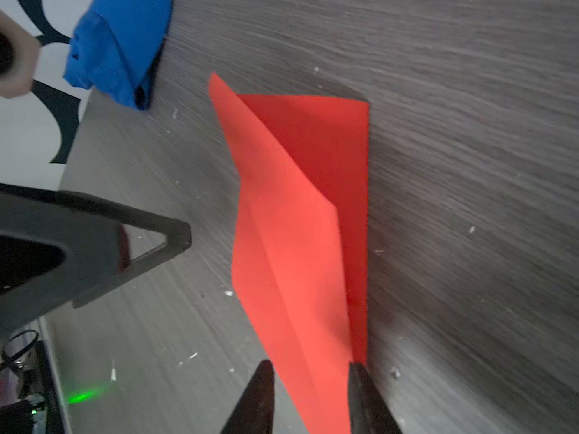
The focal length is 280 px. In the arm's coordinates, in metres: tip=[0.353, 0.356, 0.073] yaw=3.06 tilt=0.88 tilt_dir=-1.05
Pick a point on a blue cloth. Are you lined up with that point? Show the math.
Blue cloth: at (121, 28)
Spot straight below the gripper: (368, 347)
Gap right in the image ≈ -0.238 m
Gap up in the image ≈ 0.270 m
Image right, in the arm's axes = (cos(yaw), sin(yaw)) = (cos(3.06), sin(3.06)) = (-0.997, 0.082)
Image up, in the arm's axes = (-sin(yaw), cos(yaw)) = (-0.082, -0.997)
Move = gap right × image right + gap up × image up = -0.238 × (-0.997, 0.082) + 0.270 × (-0.082, -0.997) = (0.215, -0.289) m
Target = tip + move = (0.353, 0.356) + (0.215, -0.289) = (0.568, 0.067) m
Distance to move = √(0.215² + (-0.289)²) = 0.360 m
Lined up (within 0.02 m)? 0.360 ≥ 0.02, so no
